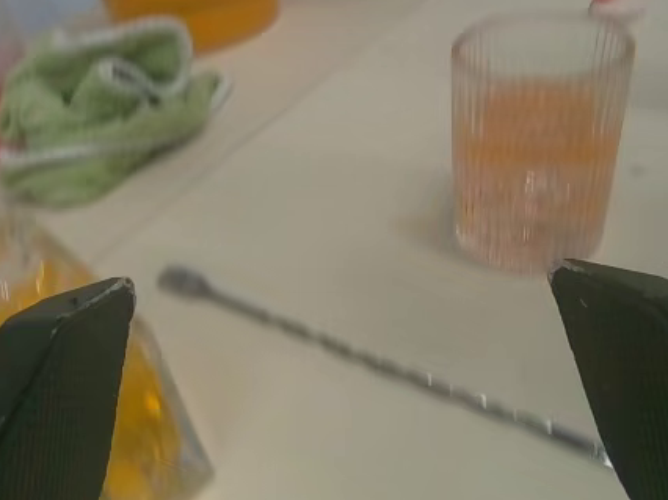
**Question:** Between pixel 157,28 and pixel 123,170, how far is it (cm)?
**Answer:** 9.9 centimetres.

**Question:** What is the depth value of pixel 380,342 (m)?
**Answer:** 0.271 metres.

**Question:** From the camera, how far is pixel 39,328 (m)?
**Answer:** 0.071 metres.

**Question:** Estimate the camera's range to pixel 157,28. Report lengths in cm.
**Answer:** 39.9 centimetres.

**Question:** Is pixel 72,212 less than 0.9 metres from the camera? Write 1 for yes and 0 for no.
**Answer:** 1

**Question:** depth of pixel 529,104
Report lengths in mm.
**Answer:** 238 millimetres.

